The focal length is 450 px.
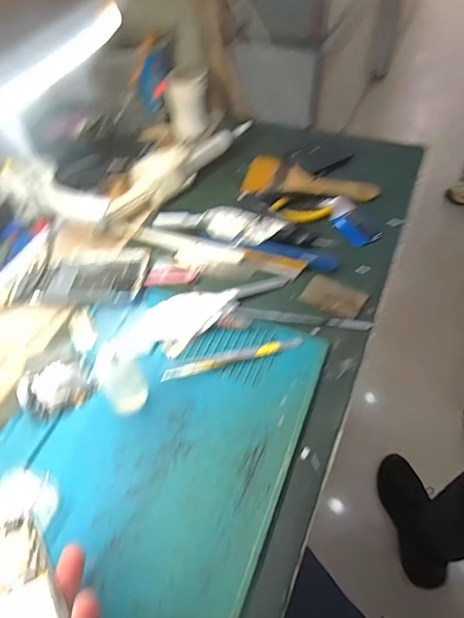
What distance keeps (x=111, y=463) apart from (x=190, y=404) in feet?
0.279

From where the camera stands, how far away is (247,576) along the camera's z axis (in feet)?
1.064

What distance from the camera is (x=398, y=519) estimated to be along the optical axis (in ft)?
3.395

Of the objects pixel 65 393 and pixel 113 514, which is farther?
pixel 65 393

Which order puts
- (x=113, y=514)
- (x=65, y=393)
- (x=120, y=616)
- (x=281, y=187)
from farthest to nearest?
(x=281, y=187) → (x=65, y=393) → (x=113, y=514) → (x=120, y=616)

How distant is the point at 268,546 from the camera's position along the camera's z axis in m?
0.337

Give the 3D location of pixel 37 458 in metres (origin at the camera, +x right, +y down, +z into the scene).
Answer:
(-0.169, 0.131, 0.379)

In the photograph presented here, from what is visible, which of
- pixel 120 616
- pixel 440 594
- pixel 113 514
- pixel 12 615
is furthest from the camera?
pixel 440 594

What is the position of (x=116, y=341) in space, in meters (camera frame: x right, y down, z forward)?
(-0.118, 0.033, 0.449)

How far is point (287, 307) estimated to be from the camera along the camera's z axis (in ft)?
1.562

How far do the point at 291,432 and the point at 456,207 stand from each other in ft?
5.462

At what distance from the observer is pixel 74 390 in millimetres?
415

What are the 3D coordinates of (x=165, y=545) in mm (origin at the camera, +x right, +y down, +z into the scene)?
(-51, 181, 338)

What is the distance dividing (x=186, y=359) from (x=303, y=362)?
0.366 ft

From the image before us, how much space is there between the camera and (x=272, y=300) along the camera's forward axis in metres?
0.483

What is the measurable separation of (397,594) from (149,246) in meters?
0.920

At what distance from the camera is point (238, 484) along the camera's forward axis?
14.33 inches

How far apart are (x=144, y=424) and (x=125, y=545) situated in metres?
0.098

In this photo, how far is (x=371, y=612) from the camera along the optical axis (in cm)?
94.8

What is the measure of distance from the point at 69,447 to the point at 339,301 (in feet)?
0.982

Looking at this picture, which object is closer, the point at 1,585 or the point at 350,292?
the point at 1,585

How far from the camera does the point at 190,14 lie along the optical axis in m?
0.463

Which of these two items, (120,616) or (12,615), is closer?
(12,615)
